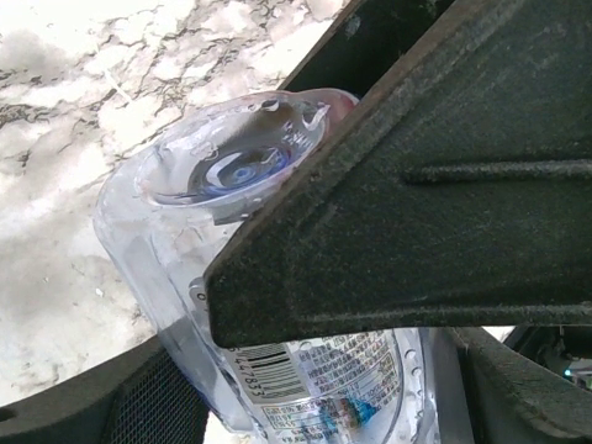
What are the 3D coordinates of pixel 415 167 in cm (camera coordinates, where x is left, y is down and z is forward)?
(-1.6, -0.7, 7.2)

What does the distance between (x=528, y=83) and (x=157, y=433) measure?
85mm

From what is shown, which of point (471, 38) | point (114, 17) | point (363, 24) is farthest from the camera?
point (114, 17)

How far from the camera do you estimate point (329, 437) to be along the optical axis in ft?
0.351

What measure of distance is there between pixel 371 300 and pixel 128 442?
0.147 feet

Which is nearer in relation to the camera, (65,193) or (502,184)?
(502,184)

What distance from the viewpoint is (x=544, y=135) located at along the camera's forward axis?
0.238ft

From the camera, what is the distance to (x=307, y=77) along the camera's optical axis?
0.128m

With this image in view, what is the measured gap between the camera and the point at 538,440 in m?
0.065

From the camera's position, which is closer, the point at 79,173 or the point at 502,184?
the point at 502,184

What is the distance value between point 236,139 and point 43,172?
18.2cm

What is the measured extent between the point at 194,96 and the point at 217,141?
0.208 m

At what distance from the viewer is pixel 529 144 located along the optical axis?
7.3 centimetres

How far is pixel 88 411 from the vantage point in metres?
0.078

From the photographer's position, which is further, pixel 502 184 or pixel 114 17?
pixel 114 17

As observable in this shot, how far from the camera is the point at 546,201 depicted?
75mm

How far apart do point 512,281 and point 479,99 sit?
0.028m

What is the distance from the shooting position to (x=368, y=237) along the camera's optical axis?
75 mm

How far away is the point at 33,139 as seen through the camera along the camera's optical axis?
0.252 m

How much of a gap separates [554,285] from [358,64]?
0.240 feet

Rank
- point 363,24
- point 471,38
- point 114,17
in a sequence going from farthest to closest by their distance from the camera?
point 114,17
point 363,24
point 471,38

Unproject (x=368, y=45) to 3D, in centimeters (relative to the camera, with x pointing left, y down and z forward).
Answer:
(-1.7, -4.2, 12.7)

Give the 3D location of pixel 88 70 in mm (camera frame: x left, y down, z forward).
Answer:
(98, -71, 268)
